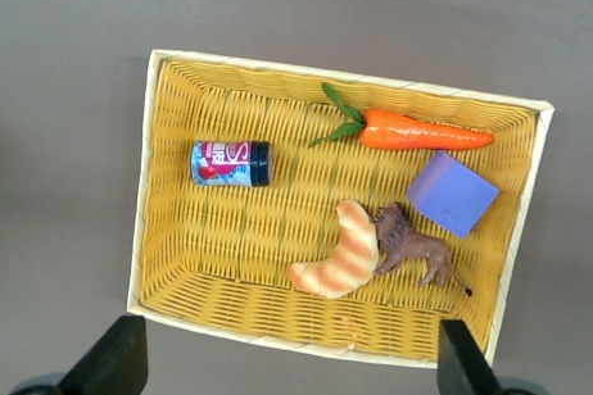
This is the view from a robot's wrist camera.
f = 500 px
gap fingertips the small can at (220,163) - 14.0 in
the yellow basket at (214,249) offset from gripper (L/R) - Left: 4.6 in
forward gap from the jaw tips along the approach axis to the yellow basket at (214,249) - 15.5 in
